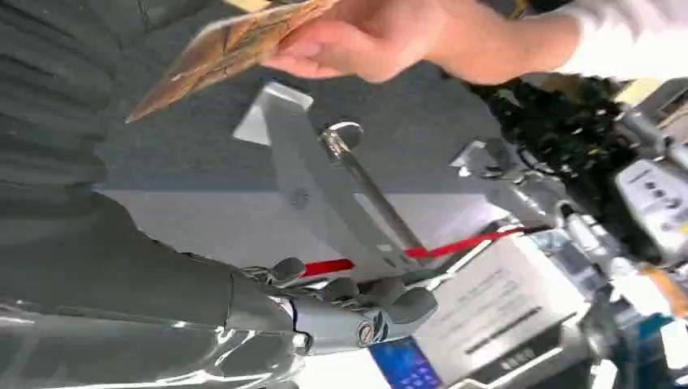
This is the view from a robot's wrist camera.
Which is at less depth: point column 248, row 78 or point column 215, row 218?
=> point column 248, row 78
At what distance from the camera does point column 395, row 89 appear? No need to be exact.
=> roughly 208 cm
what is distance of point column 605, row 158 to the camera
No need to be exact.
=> roughly 156 cm
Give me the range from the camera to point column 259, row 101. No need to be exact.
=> roughly 155 cm
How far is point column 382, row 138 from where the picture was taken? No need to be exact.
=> roughly 243 cm
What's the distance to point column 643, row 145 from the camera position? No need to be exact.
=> roughly 157 cm
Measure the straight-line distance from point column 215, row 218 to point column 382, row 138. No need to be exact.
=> roughly 122 cm
